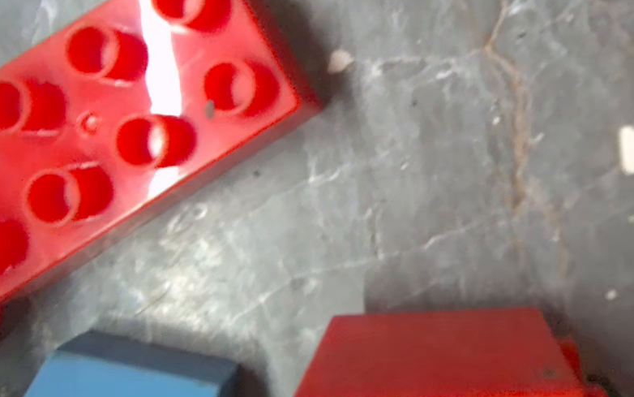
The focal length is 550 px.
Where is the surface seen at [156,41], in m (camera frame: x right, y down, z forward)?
(-0.026, -0.026, 0.100)

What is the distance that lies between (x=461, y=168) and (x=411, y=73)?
21 millimetres

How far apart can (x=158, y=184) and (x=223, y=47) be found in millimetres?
24

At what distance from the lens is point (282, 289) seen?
0.12 metres

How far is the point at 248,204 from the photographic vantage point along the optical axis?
119mm

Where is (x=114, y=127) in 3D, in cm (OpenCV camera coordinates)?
(-3.1, -1.2, 9.7)

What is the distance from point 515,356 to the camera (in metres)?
0.08

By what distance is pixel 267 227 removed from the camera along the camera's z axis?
0.388 ft

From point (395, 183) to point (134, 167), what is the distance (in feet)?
0.15

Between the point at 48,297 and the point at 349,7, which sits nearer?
the point at 349,7

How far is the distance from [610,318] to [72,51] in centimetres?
10.8

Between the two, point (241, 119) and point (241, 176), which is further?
point (241, 176)

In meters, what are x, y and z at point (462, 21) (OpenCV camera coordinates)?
(0.029, -0.034, 0.105)

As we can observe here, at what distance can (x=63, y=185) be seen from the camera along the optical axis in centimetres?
10.6

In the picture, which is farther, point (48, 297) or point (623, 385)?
point (48, 297)

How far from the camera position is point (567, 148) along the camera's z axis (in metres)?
0.10

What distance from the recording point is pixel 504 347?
88mm

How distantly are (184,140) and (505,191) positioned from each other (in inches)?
2.37

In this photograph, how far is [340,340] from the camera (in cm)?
9.9

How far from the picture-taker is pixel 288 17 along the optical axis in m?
0.11

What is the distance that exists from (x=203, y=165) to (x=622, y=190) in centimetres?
8.0
